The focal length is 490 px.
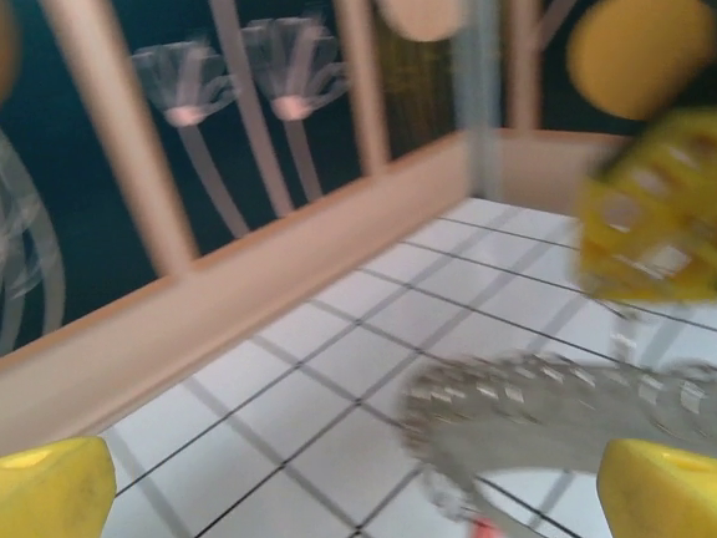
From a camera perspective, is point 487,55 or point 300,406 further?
point 487,55

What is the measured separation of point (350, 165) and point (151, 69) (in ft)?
1.02

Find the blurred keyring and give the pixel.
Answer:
(552, 410)

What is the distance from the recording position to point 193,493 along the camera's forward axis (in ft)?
1.44

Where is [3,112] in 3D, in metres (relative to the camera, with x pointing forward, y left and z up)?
(0.439, 0.322, 0.142)

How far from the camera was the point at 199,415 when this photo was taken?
20.73 inches

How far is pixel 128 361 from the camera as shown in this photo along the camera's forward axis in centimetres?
57.4

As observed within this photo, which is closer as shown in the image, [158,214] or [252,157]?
[158,214]

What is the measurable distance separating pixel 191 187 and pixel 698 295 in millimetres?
540

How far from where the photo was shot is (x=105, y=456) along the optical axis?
0.09 meters

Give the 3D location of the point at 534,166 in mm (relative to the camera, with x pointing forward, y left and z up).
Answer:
(887, -314, 183)

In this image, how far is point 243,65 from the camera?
58.9 centimetres

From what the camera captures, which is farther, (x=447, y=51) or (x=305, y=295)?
(x=447, y=51)

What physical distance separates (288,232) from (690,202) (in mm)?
595

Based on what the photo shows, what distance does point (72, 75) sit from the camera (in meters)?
0.47

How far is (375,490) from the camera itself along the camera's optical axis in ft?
1.36

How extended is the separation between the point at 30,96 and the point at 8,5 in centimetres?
7.4

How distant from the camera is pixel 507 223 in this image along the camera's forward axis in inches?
31.67
